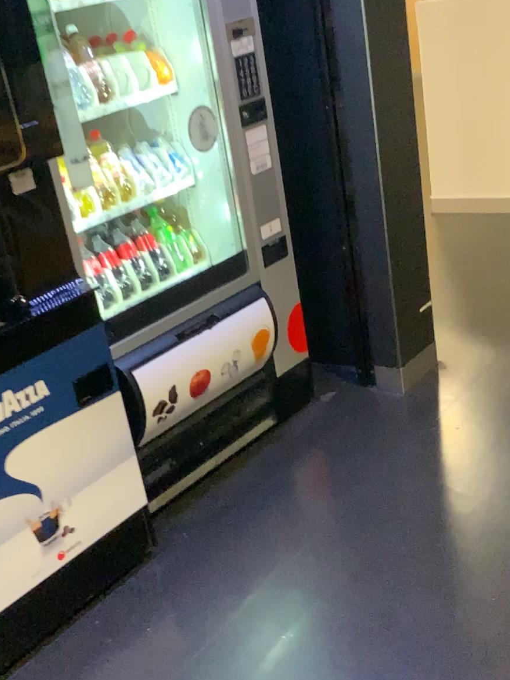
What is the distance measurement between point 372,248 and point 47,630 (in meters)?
1.56

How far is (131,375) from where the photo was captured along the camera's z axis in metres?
2.41

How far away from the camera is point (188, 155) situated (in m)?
2.87

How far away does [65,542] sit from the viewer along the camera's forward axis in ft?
7.16

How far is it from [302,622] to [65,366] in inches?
31.9

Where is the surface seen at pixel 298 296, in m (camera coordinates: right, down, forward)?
(0.14, -0.14, 3.12)

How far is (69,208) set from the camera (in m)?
2.44

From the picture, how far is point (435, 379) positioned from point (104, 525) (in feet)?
4.48

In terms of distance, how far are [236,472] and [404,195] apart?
1030 millimetres

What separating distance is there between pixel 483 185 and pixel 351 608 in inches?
131

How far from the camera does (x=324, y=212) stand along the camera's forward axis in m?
3.21

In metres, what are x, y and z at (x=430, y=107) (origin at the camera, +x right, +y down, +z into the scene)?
(0.91, -1.20, 4.94)

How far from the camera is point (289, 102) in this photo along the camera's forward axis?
3.13m

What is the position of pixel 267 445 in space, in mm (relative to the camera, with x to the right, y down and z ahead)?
(40, 342, 2992)

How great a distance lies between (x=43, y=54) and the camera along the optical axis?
6.91 feet

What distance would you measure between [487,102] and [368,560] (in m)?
3.12

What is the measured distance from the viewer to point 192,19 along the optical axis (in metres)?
2.73

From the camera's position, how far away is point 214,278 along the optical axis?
2.75 m
